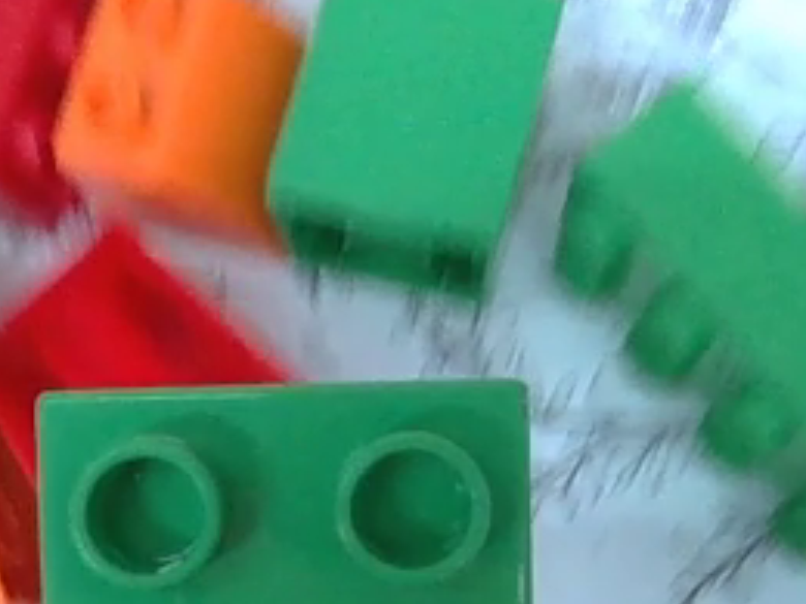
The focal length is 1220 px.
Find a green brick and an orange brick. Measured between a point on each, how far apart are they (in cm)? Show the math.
Green brick: at (416, 94), depth ~ 15.9 cm
Orange brick: at (184, 75), depth ~ 16.7 cm
Offset in the image plane ~ 3.2 cm
Depth offset = 16.7 - 15.9 = 0.8 cm
Distance = sqrt(offset in the image plane**2 + depth offset**2) = sqrt(3.2**2 + 0.8**2) = 3.3 cm
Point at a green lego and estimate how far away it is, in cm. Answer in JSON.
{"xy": [286, 571], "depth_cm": 7.3}
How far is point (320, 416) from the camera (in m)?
0.07
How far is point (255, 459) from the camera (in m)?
0.07
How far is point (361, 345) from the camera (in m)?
0.19
